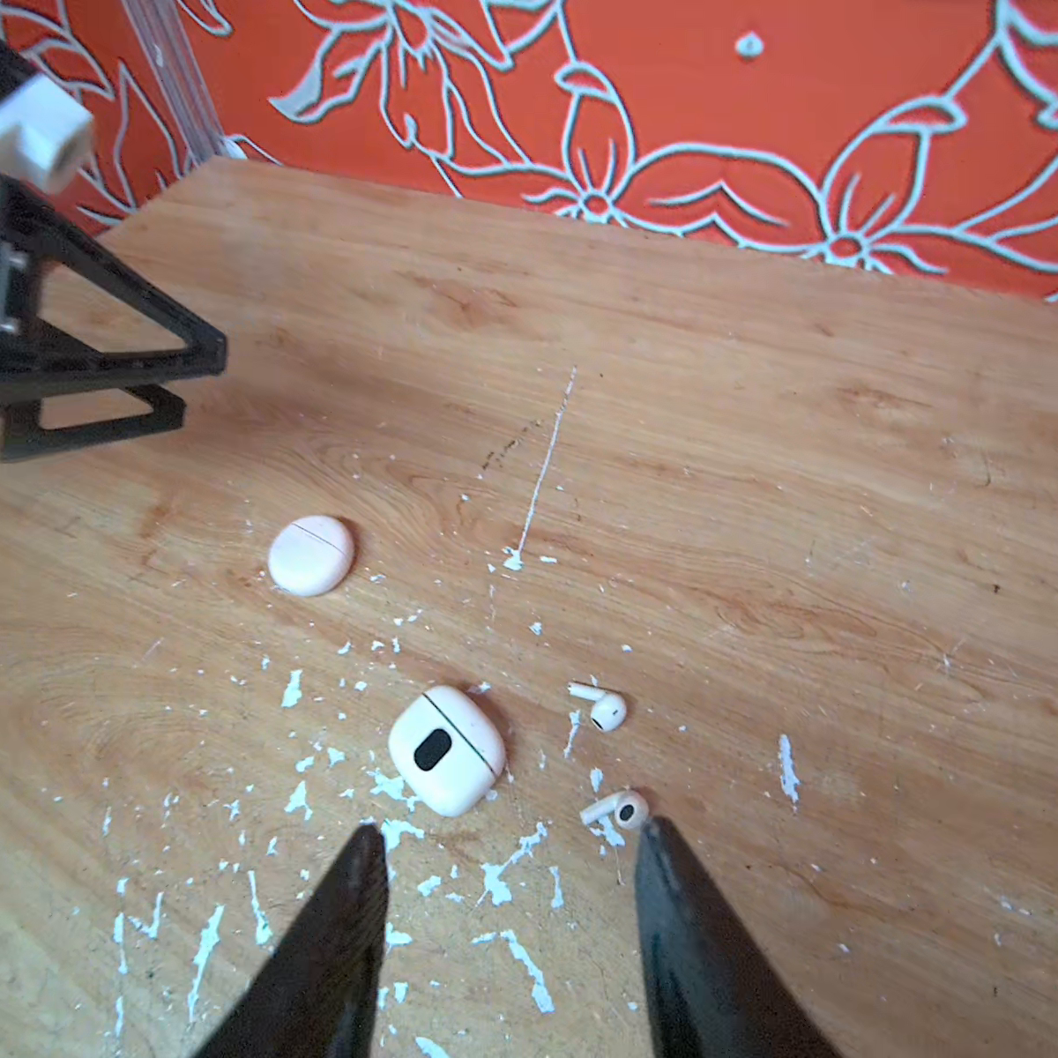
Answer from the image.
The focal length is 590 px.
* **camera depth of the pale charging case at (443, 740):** 28.0 centimeters
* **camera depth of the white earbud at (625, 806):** 27.0 centimeters
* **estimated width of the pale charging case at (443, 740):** 5.3 centimeters
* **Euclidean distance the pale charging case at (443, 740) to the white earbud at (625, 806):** 8.9 centimeters
